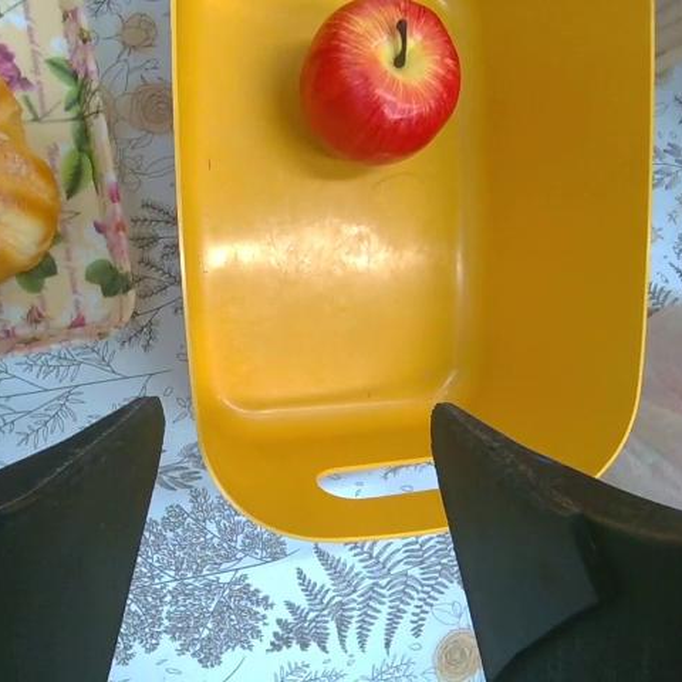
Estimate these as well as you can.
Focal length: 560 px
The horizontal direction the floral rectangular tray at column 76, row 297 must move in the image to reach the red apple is right.
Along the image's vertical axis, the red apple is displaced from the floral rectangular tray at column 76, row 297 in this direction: up.
